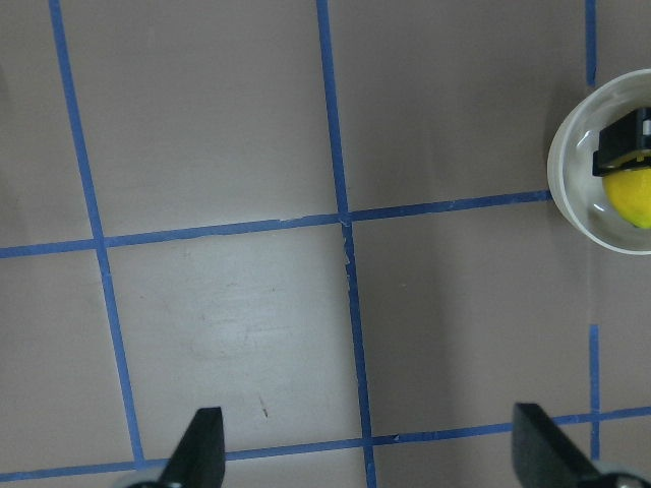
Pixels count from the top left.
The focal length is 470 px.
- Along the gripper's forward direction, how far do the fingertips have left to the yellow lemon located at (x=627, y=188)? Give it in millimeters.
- Approx. 243 millimeters.
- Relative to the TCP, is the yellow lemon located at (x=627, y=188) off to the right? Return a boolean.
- true
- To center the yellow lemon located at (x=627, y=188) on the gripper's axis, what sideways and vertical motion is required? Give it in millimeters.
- Right by 234 millimeters; up by 78 millimeters.
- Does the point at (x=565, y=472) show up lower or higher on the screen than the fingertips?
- Lower.
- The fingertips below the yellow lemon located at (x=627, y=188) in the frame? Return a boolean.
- True.
